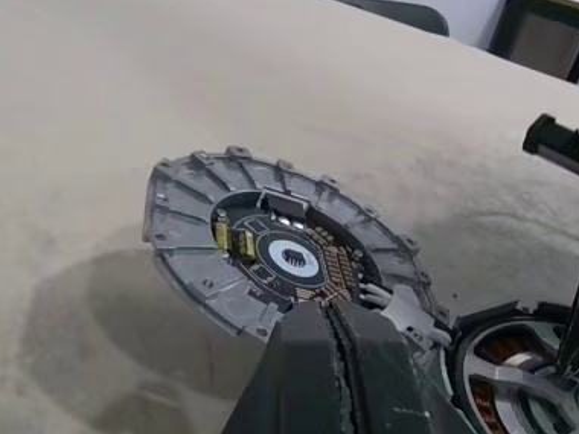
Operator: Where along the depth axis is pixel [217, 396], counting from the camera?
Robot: 16.5 centimeters
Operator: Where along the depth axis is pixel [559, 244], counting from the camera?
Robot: 30.6 centimeters
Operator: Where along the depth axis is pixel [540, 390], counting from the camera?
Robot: 15.1 centimeters
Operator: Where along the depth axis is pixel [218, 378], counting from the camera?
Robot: 17.2 centimeters
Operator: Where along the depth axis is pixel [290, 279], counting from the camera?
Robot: 15.5 centimeters
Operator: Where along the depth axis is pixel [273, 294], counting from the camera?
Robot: 14.6 centimeters
